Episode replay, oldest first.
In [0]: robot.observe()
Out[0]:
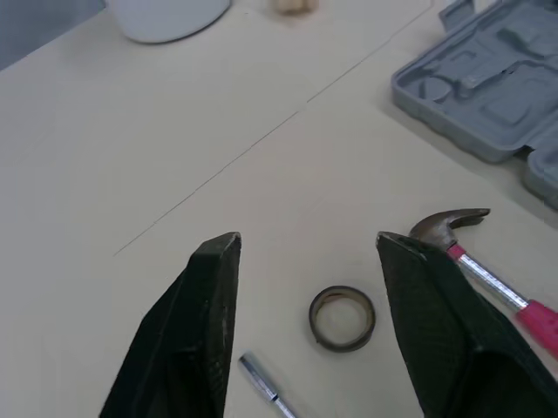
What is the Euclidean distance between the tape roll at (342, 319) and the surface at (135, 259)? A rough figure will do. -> 17 centimeters
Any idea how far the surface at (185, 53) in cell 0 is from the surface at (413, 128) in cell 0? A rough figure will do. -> 29 centimeters
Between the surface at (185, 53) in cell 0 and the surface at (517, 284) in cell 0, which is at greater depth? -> the surface at (185, 53) in cell 0
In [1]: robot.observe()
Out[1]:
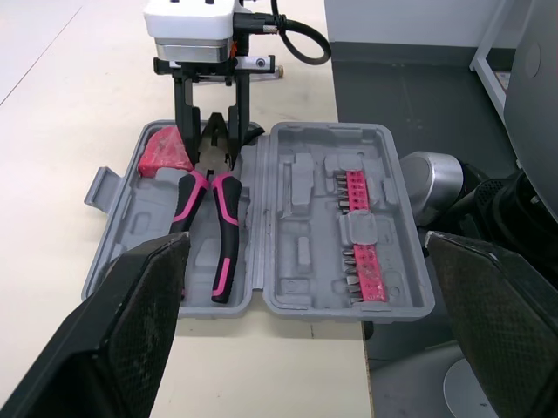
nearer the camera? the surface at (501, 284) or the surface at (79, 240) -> the surface at (501, 284)
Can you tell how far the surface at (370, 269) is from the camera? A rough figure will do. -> 25 centimeters
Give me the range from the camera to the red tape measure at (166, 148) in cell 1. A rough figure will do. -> 32 centimeters
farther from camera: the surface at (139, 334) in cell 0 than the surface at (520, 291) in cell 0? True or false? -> false
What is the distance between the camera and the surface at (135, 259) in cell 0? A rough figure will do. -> 28 centimeters
